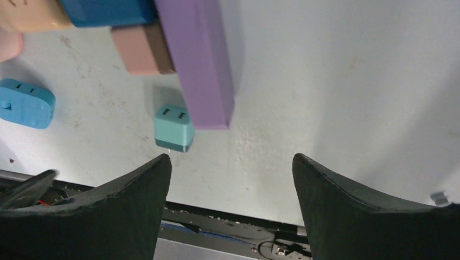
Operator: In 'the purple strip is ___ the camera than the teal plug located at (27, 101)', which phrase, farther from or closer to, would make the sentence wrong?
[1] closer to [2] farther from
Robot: [2] farther from
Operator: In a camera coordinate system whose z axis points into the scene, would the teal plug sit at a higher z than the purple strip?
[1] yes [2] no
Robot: [1] yes
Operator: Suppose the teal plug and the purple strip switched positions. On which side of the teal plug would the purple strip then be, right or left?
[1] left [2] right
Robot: [1] left
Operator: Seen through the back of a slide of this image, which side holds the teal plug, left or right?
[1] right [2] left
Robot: [1] right
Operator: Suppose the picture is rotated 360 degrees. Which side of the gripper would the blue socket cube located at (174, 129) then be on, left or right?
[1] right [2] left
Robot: [2] left
